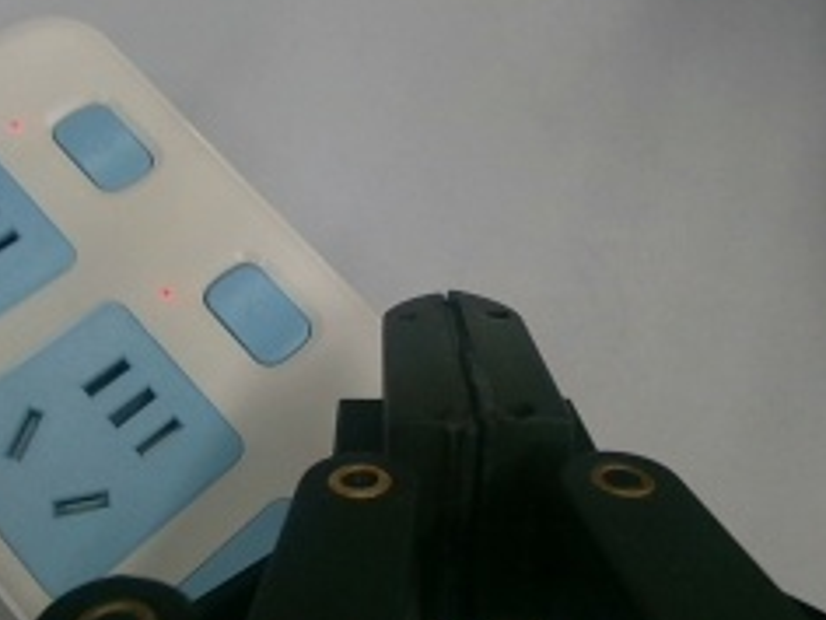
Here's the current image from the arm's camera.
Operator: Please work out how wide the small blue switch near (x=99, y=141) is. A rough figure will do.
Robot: About 1 cm.
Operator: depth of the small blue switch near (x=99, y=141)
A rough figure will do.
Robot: About 14 cm.
